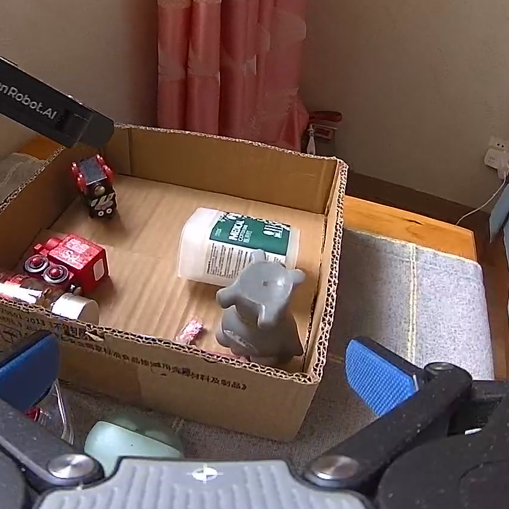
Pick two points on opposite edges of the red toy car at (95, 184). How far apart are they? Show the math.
Actual size ≈ 5.7 cm
Edge pixels: (87, 158), (106, 217)
Size in the image = √((106 - 87)² + (217 - 158)²) = 62 px
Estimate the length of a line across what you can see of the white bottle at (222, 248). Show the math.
Actual size ≈ 8.3 cm
Edge pixels: (180, 241), (296, 261)
Size in the image = √((296 - 180)² + (261 - 241)²) = 118 px
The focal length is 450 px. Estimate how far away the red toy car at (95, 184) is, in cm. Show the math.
Distance from the camera = focal length × actual size / size in the image = 450 × 5.7 / 62 = 41.4 cm
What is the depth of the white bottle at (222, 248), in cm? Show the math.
Distance from the camera = focal length × actual size / size in the image = 450 × 8.3 / 118 = 31.7 cm
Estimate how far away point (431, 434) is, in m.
0.07
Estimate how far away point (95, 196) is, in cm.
38.4
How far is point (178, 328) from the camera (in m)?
0.32
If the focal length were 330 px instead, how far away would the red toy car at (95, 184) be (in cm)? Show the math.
Distance from the camera = focal length × actual size / size in the image = 330 × 5.7 / 62 = 30.3 cm
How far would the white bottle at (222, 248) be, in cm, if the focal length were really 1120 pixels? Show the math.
Distance from the camera = focal length × actual size / size in the image = 1120 × 8.3 / 118 = 78.8 cm
